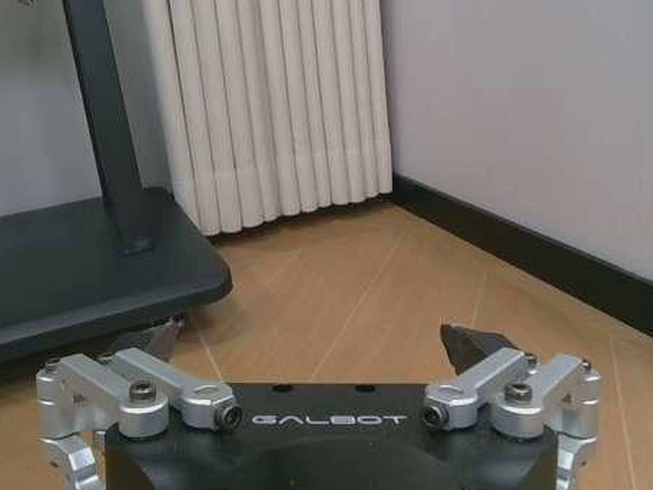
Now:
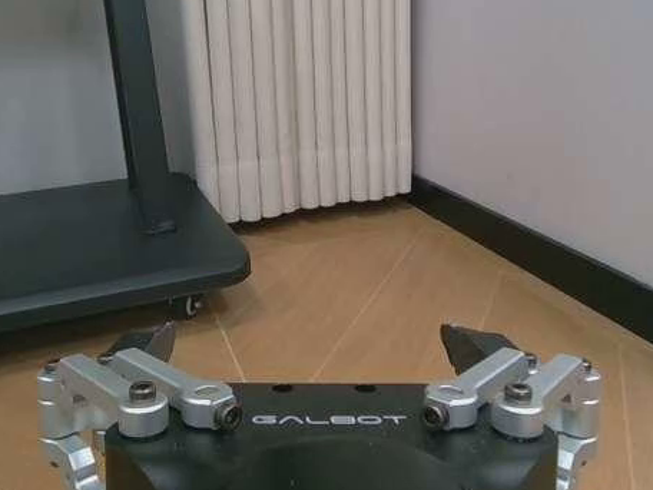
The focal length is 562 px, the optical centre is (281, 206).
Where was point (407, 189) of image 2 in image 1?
[388, 189]
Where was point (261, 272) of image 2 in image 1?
[244, 285]
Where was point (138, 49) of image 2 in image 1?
[102, 65]
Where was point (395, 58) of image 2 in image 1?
[368, 57]
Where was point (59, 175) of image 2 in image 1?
[32, 197]
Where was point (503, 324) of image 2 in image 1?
[494, 321]
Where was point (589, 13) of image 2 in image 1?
[558, 3]
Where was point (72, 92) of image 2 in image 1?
[40, 112]
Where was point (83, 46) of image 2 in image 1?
[48, 64]
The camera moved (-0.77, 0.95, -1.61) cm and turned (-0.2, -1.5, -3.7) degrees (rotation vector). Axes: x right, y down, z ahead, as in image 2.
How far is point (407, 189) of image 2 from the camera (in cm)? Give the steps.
Same point in image 1: (388, 189)
Lens distortion: small
Without the rotation = (388, 189) rotated by (0.2, 1.5, 3.7) degrees = (404, 194)
Shift in y = 194 − 189 = 5 px, too small to triangulate
Depth ≈ 101.1 cm
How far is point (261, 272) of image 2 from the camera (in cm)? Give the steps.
Same point in image 1: (244, 285)
Lens distortion: small
Without the rotation = (244, 285) rotated by (0.2, 1.5, 3.7) degrees = (254, 281)
Shift in y = 281 − 272 = 9 px, too small to triangulate
Depth ≈ 80.9 cm
